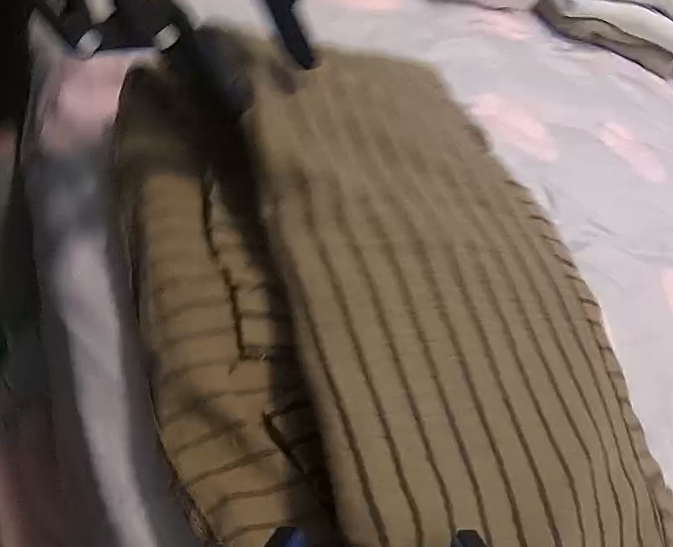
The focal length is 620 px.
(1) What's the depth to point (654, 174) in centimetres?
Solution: 53.0 cm.
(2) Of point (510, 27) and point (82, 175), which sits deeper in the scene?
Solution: Point (510, 27).
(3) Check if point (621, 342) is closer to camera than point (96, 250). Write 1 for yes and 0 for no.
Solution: 0
